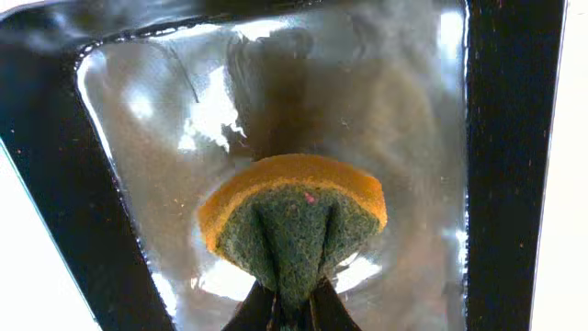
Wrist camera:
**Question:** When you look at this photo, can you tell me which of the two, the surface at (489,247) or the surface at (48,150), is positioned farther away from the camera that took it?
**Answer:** The surface at (489,247)

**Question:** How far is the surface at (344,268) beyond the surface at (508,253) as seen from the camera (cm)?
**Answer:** 3 centimetres

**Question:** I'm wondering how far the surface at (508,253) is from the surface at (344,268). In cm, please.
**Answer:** 8 centimetres

